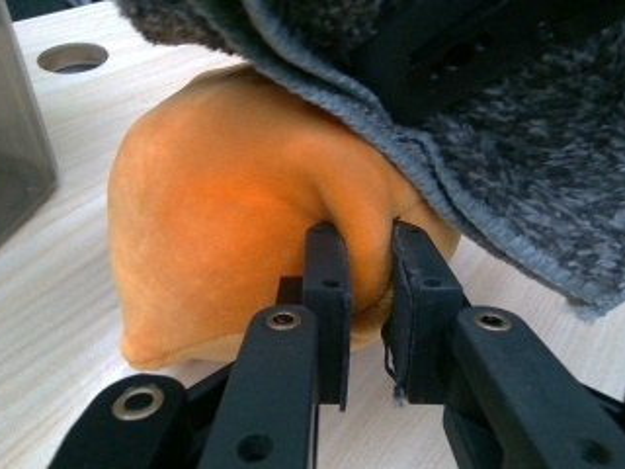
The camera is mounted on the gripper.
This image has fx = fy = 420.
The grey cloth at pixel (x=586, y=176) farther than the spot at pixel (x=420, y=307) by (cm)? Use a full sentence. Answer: The depth gap between the spot at pixel (x=420, y=307) and the farther grey cloth at pixel (x=586, y=176) is 2.1 cm.
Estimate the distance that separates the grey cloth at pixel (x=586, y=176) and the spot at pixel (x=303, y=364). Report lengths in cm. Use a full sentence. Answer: The actual distance between the grey cloth at pixel (x=586, y=176) and the spot at pixel (x=303, y=364) is close to 8.2 cm.
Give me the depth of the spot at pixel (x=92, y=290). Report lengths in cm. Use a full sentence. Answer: By my estimate, the spot at pixel (x=92, y=290) is 19.6 cm from the camera.
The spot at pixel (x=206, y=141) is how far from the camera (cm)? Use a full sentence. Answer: The estimated depth of the spot at pixel (x=206, y=141) from the camera is 9.6 cm.
